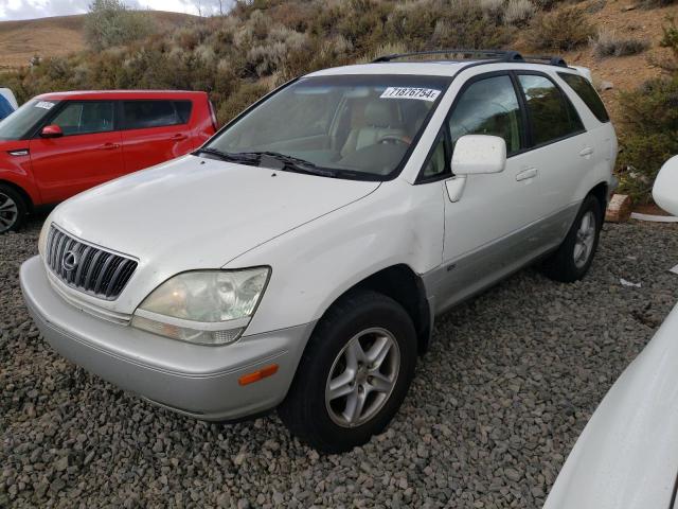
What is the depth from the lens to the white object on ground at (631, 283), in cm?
432.8
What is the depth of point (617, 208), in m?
6.020
